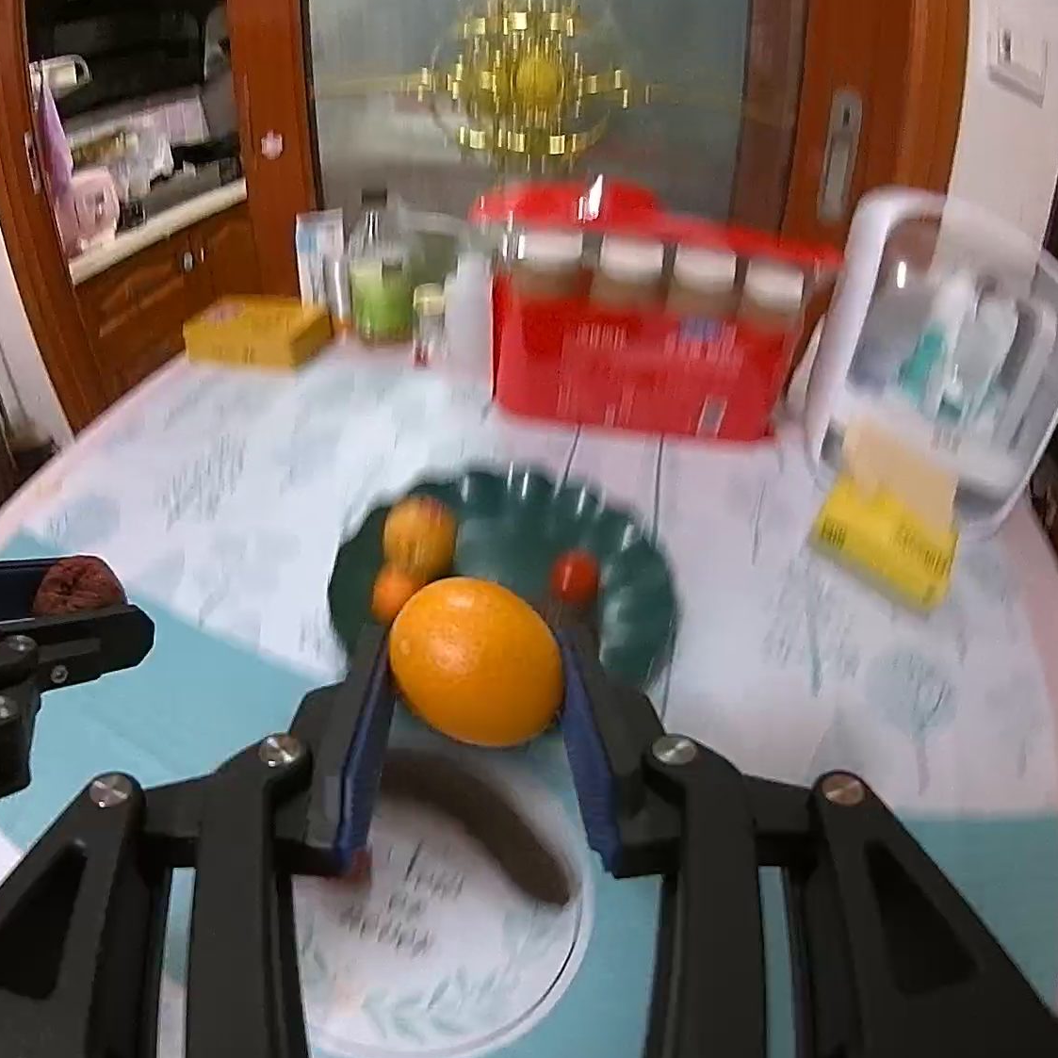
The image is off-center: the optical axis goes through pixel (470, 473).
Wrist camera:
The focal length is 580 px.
Q1. Estimate the camera-relative 3D coordinates of the smooth yellow-orange citrus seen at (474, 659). Units: millimetres. Axes: x right, y down, z forward.
A1. (0, 32, 106)

